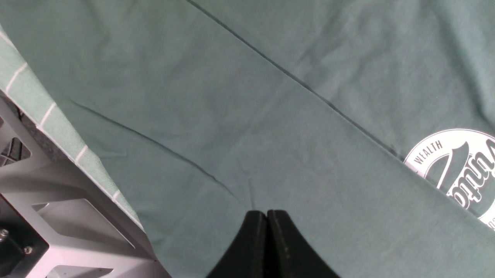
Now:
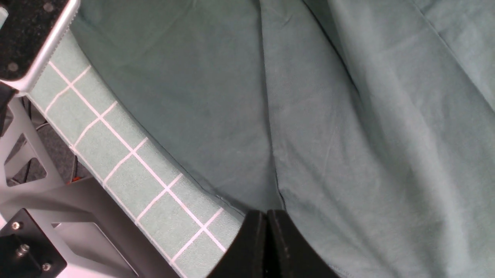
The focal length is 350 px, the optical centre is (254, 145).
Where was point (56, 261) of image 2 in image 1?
[37, 244]
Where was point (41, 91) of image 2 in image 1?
[0, 69]
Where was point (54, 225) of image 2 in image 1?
[38, 206]
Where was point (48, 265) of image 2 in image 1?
[29, 249]
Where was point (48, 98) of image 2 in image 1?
[7, 76]
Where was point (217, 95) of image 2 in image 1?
[184, 60]
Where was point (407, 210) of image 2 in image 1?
[391, 171]
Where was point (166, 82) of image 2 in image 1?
[128, 49]
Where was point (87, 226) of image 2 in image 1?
[79, 203]
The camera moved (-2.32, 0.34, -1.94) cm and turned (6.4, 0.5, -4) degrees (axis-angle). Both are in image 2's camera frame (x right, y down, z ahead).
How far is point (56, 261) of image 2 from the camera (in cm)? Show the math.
Same point in image 1: (37, 244)
Lens distortion: small
Without the rotation = (37, 244) rotated by (-6.4, -0.5, 4) degrees = (17, 272)
Parallax in x = 17 - 56 = -39 px
Pixels from centre = 17 - 254 = -237 px
Depth = (focal length · move right - pixels from centre · move ahead) / parallax = (350 · (-2.32) - (-237) · (-1.94)) / (-39) = (-812 - 459.78) / (-39) = -1271.78 / (-39) = 32.6 cm
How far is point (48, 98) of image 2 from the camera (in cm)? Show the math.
Same point in image 1: (7, 76)
Lens distortion: small
Without the rotation = (7, 76) rotated by (-6.4, -0.5, 4) degrees = (11, 99)
Parallax in x = 11 - 48 = -37 px
Pixels from centre = 11 - 254 = -243 px
Depth = (focal length · move right - pixels from centre · move ahead) / parallax = (350 · (-2.32) - (-243) · (-1.94)) / (-37) = (-812 - 471.42) / (-37) = -1283.42 / (-37) = 34.7 cm
